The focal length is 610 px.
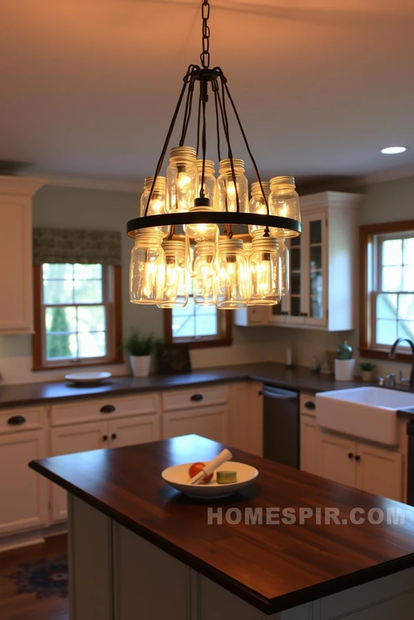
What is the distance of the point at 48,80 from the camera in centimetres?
255

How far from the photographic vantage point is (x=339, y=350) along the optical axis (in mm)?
4734

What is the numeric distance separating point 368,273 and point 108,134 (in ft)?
7.89

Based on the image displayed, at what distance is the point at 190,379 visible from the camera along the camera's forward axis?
479 cm

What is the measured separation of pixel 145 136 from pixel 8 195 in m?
1.21

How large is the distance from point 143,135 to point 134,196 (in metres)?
1.67

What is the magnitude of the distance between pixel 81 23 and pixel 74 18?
0.04 metres

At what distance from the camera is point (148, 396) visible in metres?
4.49

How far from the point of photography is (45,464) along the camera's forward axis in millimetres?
2664

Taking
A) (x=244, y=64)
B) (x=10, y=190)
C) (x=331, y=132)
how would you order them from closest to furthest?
(x=244, y=64)
(x=331, y=132)
(x=10, y=190)

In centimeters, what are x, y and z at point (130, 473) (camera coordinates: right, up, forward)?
(-32, -69, 255)

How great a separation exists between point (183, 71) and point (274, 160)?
1.72 m

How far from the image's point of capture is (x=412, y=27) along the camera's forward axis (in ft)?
6.85

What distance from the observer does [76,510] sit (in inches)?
105

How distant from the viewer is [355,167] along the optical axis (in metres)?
4.36

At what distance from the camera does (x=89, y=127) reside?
3.25 metres

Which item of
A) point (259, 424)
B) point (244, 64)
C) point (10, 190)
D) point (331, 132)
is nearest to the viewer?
point (244, 64)

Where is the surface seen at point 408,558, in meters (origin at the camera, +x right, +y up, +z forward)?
(0.57, -0.70, 1.72)

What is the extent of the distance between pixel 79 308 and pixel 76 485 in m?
2.63

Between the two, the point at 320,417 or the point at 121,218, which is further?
the point at 121,218

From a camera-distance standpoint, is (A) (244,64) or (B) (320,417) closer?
(A) (244,64)

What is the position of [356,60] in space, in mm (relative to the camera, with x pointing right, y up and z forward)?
(581, 973, 2365)
